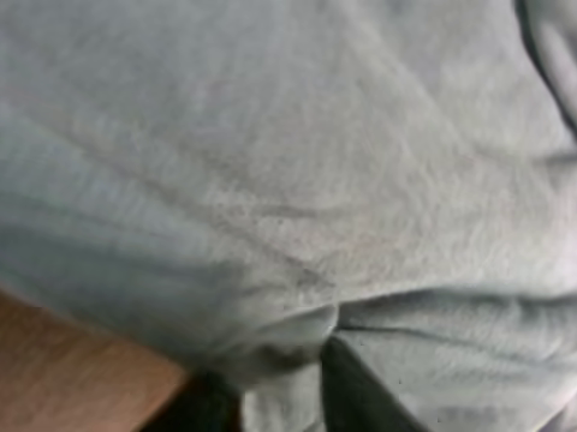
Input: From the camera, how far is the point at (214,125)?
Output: 8.6 cm.
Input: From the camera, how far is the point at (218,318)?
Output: 10.2 cm.
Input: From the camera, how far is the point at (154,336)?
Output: 10.4 cm.
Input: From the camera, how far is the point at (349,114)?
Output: 9.5 cm.
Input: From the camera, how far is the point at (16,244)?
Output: 8.6 cm.
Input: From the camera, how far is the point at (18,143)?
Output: 7.8 cm.
